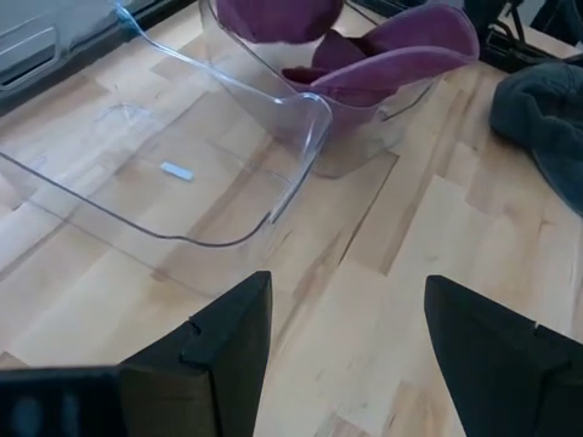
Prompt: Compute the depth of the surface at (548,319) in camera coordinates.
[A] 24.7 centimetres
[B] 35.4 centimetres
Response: B

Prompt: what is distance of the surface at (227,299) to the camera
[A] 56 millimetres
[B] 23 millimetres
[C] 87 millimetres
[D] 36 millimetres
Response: C

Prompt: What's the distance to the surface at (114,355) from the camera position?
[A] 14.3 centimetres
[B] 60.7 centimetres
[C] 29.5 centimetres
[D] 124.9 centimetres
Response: C

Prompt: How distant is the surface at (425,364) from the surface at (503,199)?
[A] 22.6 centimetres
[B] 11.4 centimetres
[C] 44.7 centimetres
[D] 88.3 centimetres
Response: A

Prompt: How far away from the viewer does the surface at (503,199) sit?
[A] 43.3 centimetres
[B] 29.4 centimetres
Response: A

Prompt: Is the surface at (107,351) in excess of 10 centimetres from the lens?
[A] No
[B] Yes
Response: B

